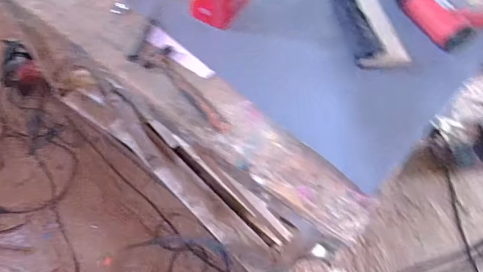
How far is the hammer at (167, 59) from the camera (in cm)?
84.3
